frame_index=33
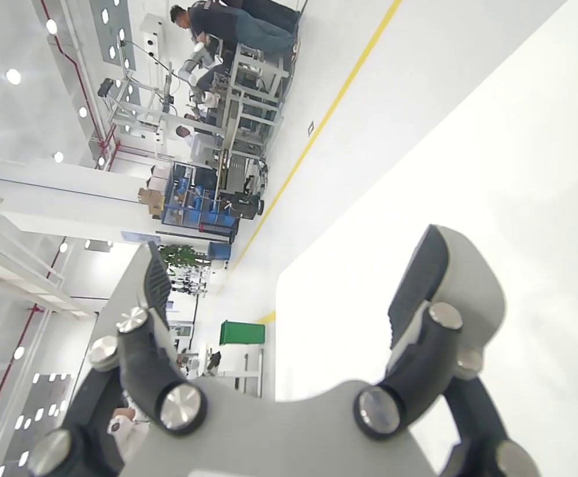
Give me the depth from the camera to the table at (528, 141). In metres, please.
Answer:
0.24 m.
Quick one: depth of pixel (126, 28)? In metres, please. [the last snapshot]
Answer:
5.19 m.
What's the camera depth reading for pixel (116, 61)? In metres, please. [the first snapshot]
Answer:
5.52 m.
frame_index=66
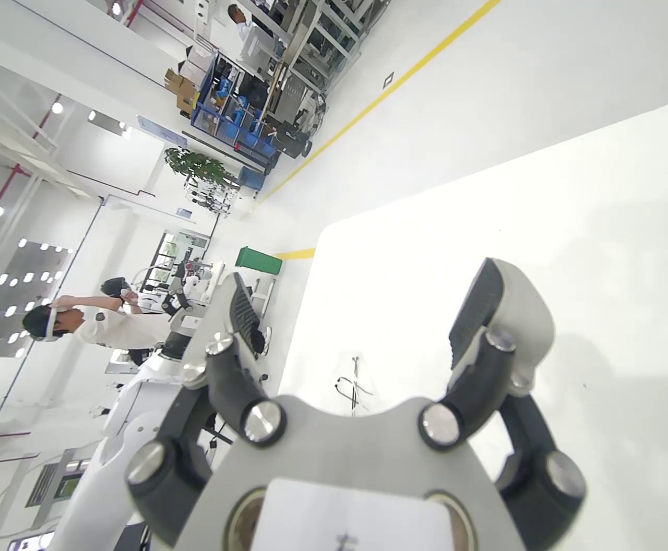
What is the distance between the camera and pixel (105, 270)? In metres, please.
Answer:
5.31 m.
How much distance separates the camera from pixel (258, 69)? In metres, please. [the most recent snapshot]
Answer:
3.43 m.
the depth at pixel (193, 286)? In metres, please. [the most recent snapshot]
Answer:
2.62 m.
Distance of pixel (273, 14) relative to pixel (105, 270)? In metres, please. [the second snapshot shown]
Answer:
6.19 m.
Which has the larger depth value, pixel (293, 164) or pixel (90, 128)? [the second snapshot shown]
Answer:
Pixel (90, 128).
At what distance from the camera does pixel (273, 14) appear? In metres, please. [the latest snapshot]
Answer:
3.31 m.
